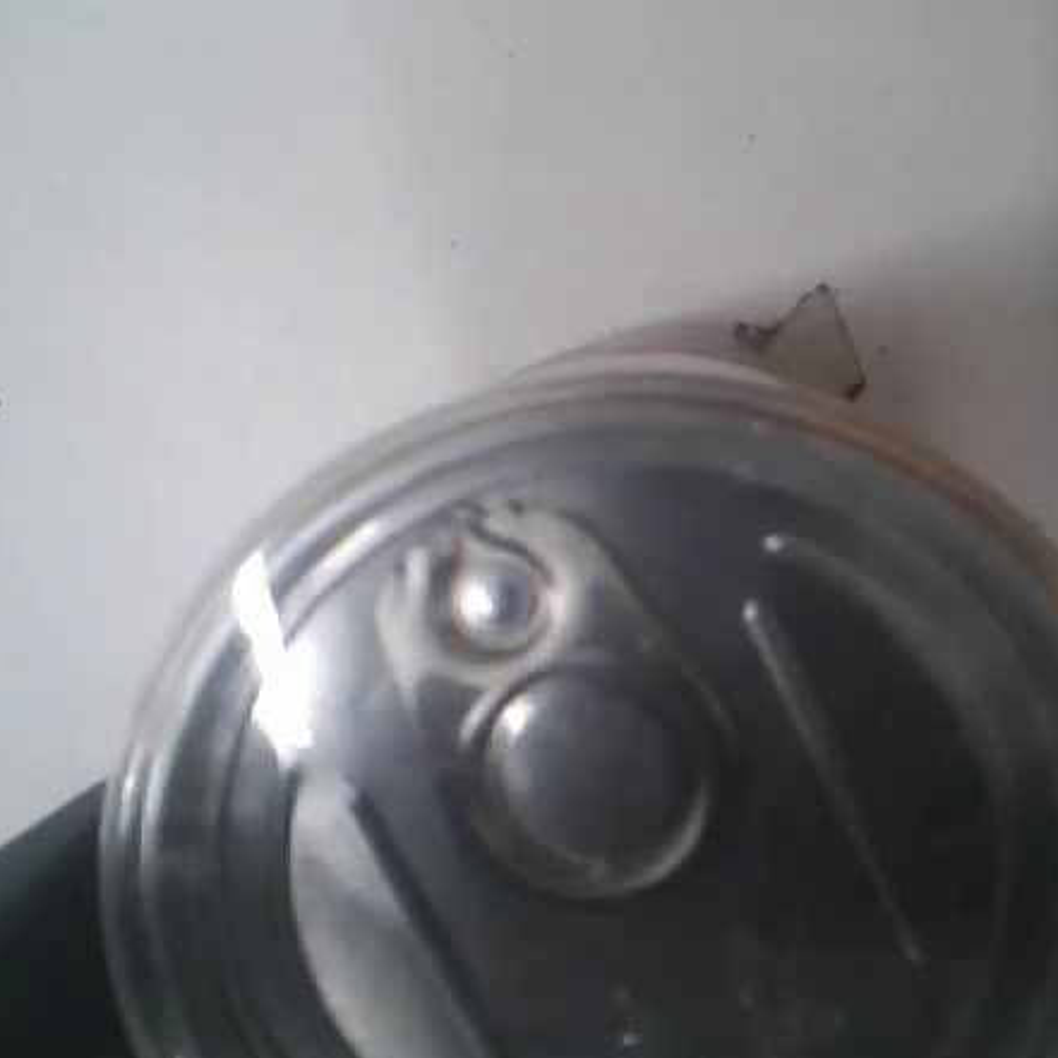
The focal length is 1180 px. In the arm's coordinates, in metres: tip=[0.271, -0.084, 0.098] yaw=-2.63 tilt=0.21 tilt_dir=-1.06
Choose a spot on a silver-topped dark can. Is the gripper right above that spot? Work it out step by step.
Silver-topped dark can: at (646, 795)
Spot straight below the gripper: (655, 836)
Error right in the picture ~ -0.001 m
Error up in the picture ~ 0.019 m
Picture right, in the arm's axes = (cos(yaw), sin(yaw)) = (cos(-2.63), sin(-2.63)) = (-0.872, -0.490)
Picture up, in the arm's axes = (-sin(yaw), cos(yaw)) = (0.490, -0.872)
Move = error right * picture right + error up * picture up = -0.001 * (-0.872, -0.490) + 0.019 * (0.490, -0.872) = (0.010, -0.016) m
Target = tip + move = (0.271, -0.084) + (0.010, -0.016) = (0.281, -0.100) m
Distance to move = sqrt(0.010**2 + (-0.016)**2) = 0.019 m
Lined up (within 0.02 m)? 0.019 < 0.02, so yes
